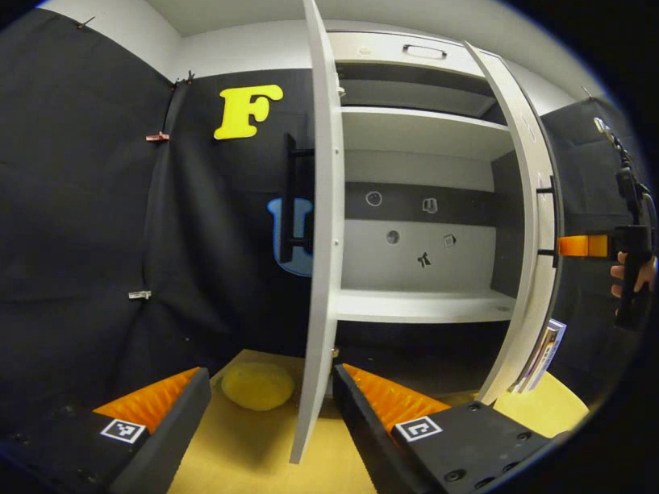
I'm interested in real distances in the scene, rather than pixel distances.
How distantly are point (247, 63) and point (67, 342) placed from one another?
153.4 cm

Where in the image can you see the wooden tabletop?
[256, 471]

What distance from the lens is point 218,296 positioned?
3.054 ft

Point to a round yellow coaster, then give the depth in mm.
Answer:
[256,383], 577 mm

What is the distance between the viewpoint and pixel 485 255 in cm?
69.4

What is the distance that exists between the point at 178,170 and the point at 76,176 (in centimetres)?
46.5

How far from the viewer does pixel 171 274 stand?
2.886ft

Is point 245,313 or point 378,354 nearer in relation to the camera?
point 378,354

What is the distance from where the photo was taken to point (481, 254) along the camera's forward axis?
2.284ft

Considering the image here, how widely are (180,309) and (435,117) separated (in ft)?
3.708

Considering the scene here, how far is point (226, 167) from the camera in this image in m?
0.915

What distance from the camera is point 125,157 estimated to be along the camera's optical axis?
0.645 metres

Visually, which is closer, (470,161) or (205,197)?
(470,161)

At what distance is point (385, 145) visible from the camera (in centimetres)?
66.6

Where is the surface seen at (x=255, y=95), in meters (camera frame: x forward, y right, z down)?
(0.918, -0.280, -0.762)

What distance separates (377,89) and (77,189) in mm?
920

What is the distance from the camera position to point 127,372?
0.635m

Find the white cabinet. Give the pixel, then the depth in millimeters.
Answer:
[423,197], 708 millimeters

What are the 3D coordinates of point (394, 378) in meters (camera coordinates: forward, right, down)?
(0.520, 0.171, 0.340)
